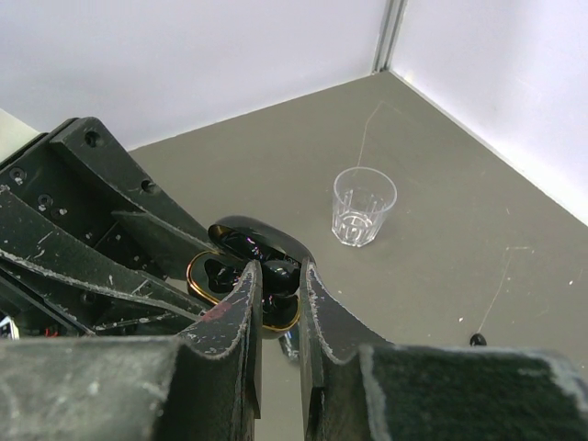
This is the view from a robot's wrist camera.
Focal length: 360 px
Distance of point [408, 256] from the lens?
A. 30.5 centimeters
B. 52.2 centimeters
B. 52.2 centimeters
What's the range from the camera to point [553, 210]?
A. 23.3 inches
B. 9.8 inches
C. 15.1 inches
A. 23.3 inches
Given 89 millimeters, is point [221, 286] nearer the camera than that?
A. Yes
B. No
B. No
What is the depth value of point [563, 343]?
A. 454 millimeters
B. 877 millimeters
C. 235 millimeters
A. 454 millimeters
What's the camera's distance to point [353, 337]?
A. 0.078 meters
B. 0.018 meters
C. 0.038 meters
A. 0.078 meters
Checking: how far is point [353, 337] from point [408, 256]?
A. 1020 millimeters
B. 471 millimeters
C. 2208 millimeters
B. 471 millimeters
